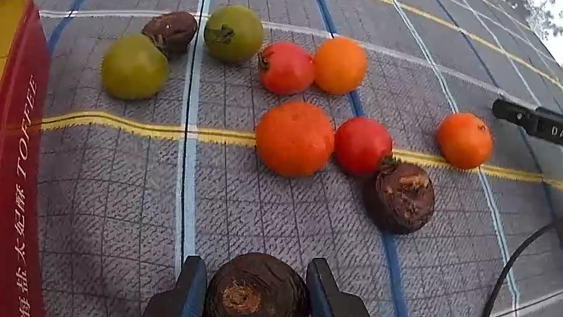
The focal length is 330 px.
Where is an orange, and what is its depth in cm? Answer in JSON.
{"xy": [296, 138], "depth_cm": 14.3}
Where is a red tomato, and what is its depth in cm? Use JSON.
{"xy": [364, 140], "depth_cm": 15.6}
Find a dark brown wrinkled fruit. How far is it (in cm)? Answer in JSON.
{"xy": [257, 304], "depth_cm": 10.4}
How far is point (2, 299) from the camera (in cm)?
7.6
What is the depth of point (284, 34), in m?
0.23
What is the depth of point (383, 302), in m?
0.14
